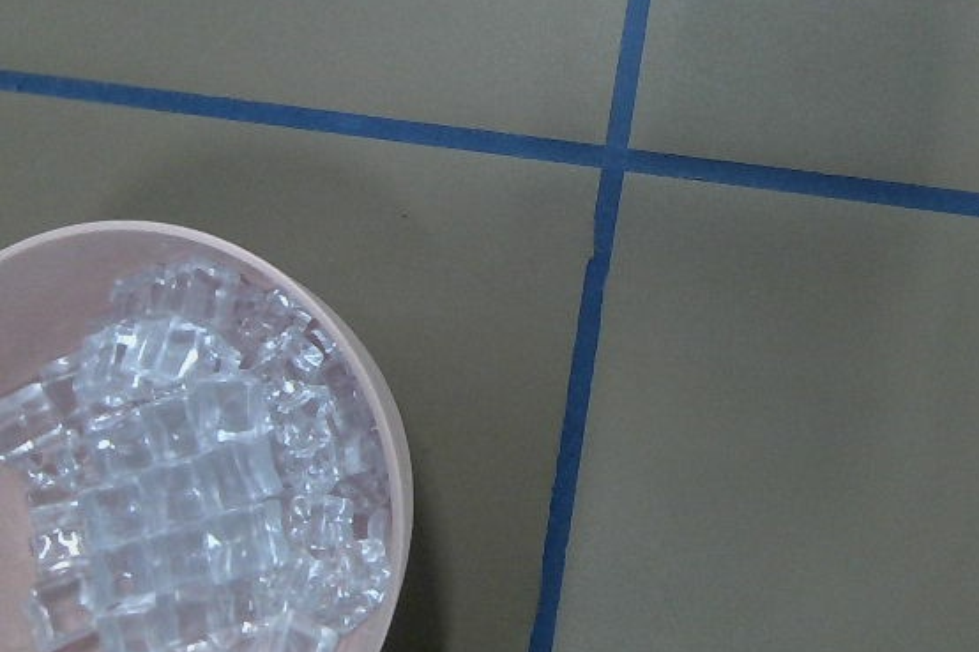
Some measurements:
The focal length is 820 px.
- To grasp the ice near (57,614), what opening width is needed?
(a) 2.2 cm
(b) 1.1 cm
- a
